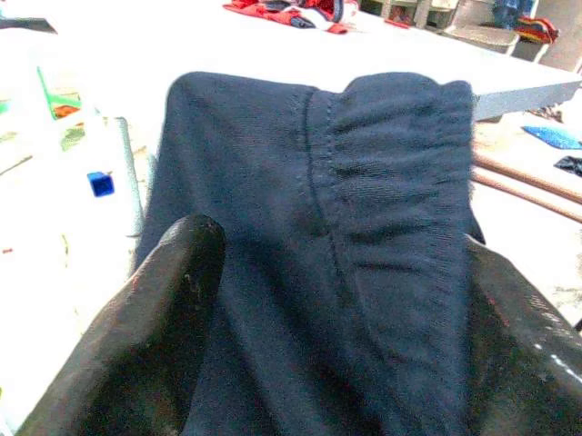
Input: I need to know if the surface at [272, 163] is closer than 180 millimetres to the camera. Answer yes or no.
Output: Yes.
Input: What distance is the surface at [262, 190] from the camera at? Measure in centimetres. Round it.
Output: 10 centimetres.
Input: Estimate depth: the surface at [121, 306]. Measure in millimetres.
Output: 61 millimetres.
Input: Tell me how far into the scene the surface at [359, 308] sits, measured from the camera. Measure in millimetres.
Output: 81 millimetres.
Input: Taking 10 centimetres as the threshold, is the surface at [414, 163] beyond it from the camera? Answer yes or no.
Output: No.
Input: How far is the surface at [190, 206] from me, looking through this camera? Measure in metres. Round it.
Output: 0.11 metres.
